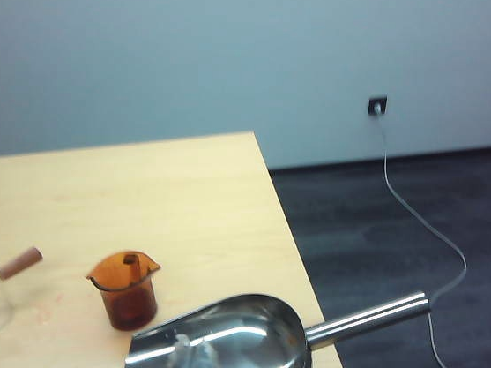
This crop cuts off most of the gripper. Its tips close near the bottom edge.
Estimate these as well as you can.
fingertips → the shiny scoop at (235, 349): 10.8 inches
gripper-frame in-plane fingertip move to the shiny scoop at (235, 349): right: 0.4 inches / down: 8.5 inches
